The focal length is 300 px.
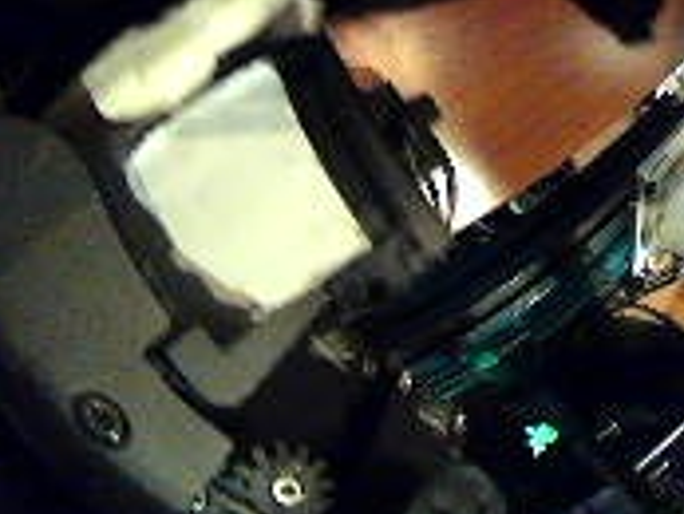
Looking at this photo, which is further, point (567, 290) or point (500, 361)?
point (500, 361)

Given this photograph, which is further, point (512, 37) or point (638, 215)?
point (638, 215)

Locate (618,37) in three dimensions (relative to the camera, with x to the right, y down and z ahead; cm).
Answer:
(9.9, -6.7, 5.6)

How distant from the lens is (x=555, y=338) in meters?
0.288

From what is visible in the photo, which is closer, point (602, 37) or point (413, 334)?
point (602, 37)

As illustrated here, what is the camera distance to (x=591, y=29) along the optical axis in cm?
5.5

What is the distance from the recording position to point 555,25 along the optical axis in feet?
0.178

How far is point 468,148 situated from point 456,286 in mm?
173

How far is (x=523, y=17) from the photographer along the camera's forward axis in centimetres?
5.3

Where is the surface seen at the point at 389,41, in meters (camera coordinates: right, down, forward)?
(0.009, -0.050, 0.058)

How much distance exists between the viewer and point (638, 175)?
0.168m

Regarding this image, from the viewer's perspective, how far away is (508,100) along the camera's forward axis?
7.0cm

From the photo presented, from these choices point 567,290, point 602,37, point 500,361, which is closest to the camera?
point 602,37

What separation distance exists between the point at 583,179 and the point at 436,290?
6.21 inches

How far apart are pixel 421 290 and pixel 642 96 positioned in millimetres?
212

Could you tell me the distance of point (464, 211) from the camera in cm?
9.4

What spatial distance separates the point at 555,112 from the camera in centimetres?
7.3

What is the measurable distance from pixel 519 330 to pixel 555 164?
212 millimetres

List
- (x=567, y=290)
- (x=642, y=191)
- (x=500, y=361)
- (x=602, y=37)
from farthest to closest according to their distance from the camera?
(x=500, y=361) > (x=567, y=290) > (x=642, y=191) > (x=602, y=37)

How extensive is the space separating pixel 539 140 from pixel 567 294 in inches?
8.92

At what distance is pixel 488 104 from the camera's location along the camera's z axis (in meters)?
0.070

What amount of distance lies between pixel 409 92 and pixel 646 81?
0.368 feet

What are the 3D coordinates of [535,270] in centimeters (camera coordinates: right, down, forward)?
(14.0, 2.3, 21.0)
